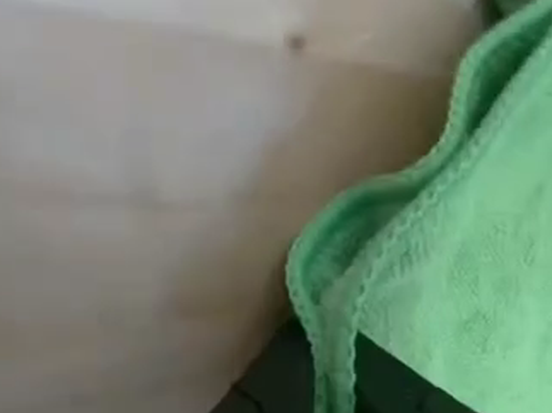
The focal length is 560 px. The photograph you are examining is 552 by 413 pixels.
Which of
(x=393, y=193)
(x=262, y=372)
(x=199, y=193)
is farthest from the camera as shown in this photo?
(x=393, y=193)

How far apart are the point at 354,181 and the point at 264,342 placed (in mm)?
41

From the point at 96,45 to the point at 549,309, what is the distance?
0.528 ft

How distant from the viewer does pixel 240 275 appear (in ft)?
0.35

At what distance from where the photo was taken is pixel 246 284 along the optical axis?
10.9cm

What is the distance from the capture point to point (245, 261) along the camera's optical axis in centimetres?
10.8

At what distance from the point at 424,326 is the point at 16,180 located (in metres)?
0.10

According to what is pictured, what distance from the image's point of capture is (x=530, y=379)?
0.18m

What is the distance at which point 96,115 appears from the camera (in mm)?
88

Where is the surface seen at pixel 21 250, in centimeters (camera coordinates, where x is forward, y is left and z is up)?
(8.2, 3.8, -0.7)

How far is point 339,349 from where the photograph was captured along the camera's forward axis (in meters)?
0.09

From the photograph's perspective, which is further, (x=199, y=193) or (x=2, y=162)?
(x=199, y=193)

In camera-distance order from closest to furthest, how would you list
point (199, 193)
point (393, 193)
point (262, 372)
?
1. point (262, 372)
2. point (199, 193)
3. point (393, 193)

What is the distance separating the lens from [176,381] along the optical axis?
100 millimetres

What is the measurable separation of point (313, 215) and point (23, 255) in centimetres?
5.9

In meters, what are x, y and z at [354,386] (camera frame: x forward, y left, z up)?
(0.077, -0.011, -0.026)

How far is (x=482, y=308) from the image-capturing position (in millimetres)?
155

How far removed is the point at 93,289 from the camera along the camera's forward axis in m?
0.09

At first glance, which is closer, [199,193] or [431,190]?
[199,193]

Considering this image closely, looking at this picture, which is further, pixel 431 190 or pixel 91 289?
pixel 431 190

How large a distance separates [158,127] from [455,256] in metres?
0.09

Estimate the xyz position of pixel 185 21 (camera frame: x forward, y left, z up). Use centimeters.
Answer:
(9.7, 1.6, 3.1)
